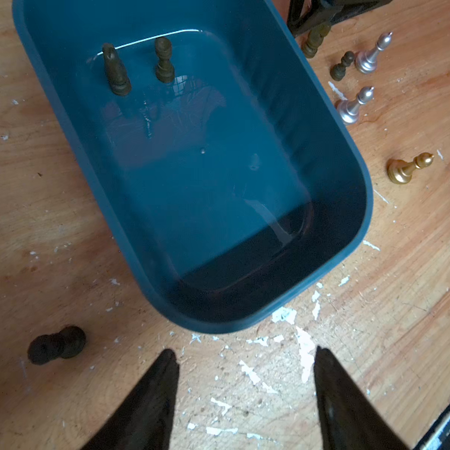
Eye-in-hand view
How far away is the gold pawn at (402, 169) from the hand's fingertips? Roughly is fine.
245 mm
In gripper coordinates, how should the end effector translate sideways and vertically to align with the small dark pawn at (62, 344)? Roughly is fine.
101 mm left / 35 mm down
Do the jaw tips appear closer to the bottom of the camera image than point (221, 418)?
no
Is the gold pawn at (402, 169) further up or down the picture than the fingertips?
up
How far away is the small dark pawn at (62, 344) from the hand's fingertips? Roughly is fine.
113 mm
